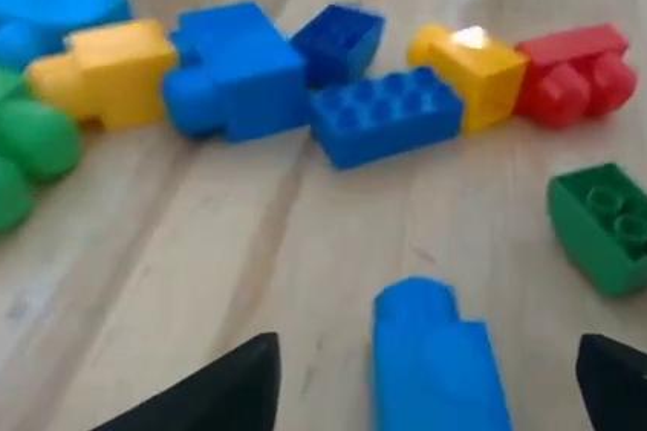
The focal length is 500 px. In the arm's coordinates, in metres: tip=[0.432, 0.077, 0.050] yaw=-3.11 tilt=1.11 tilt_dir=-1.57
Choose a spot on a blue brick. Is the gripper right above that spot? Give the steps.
Blue brick: at (439, 393)
Where the gripper would land: (425, 398)
Offset right in the picture ≈ 0.003 m
Offset up in the picture ≈ 0.001 m
Picture right, in the arm's axes = (cos(yaw), sin(yaw)) = (cos(-3.11), sin(-3.11)) = (-1.000, -0.032)
Picture up, in the arm's axes = (-sin(yaw), cos(yaw)) = (0.032, -1.000)
Move = offset right · picture right + offset up · picture up = 0.003 · (-1.000, -0.032) + 0.001 · (0.032, -1.000) = (-0.003, -0.001) m
Target = tip + move = (0.432, 0.077) + (-0.003, -0.001) = (0.429, 0.076) m
Length of the move = √((-0.003)² + (-0.001)²) = 0.003 m
Lined up (within 0.02 m)? 0.003 < 0.02, so yes
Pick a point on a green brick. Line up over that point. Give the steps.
Green brick: at (618, 223)
Where the gripper would land: (425, 398)
Offset right in the picture ≈ 0.075 m
Offset up in the picture ≈ 0.076 m
Picture right, in the arm's axes = (cos(yaw), sin(yaw)) = (cos(-3.11), sin(-3.11)) = (-1.000, -0.032)
Picture up, in the arm's axes = (-sin(yaw), cos(yaw)) = (0.032, -1.000)
Move = offset right · picture right + offset up · picture up = 0.075 · (-1.000, -0.032) + 0.076 · (0.032, -1.000) = (-0.073, -0.078) m
Target = tip + move = (0.432, 0.077) + (-0.073, -0.078) = (0.359, -0.001) m
Length of the move = √((-0.073)² + (-0.078)²) = 0.107 m
Lined up to begin with (within 0.02 m)? 0.107 ≥ 0.02, so no
